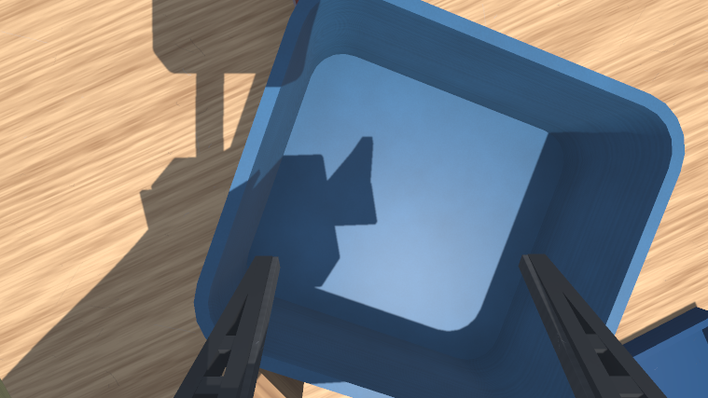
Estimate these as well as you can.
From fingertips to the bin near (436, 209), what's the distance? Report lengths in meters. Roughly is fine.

about 0.16 m

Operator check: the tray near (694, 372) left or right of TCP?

right

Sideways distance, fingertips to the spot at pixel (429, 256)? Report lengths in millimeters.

37 mm right

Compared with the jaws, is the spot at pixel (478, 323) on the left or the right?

right

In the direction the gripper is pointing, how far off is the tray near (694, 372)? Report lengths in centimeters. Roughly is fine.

about 8 cm

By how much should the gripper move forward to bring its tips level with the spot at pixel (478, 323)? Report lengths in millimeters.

about 89 mm

